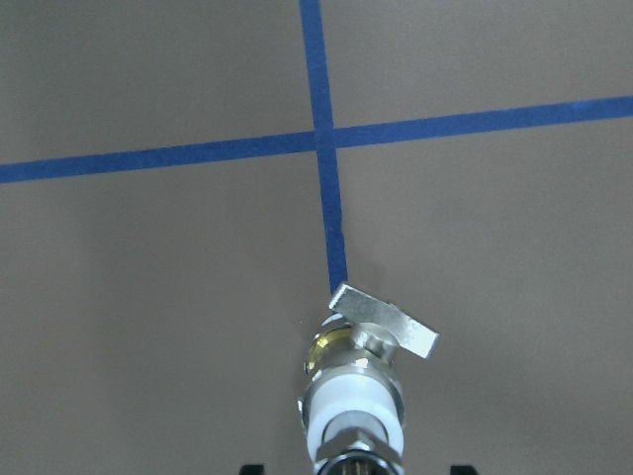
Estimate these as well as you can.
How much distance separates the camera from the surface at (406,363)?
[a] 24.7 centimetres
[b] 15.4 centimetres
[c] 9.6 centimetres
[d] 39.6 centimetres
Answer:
a
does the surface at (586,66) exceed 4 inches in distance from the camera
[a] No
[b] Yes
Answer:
b
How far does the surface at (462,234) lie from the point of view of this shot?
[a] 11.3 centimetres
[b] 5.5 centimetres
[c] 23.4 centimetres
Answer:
c
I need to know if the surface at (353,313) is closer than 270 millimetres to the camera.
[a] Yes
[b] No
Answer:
a
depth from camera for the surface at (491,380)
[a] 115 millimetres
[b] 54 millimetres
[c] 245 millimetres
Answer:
c
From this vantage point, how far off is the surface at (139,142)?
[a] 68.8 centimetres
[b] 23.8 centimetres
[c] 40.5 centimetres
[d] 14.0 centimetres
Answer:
b
